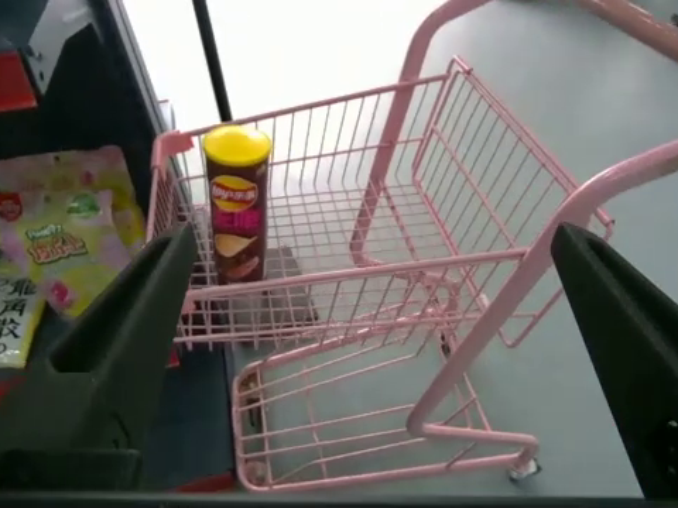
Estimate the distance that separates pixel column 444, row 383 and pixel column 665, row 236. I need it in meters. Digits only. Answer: 1.46
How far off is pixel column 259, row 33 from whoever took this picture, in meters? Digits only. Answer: 2.68
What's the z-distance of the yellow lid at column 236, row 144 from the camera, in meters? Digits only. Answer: 0.47
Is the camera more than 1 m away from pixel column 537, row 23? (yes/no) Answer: Yes.
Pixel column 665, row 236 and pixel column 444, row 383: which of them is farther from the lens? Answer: pixel column 665, row 236
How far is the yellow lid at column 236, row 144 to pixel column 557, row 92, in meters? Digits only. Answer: 2.36
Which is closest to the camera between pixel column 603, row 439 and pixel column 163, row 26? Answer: pixel column 603, row 439
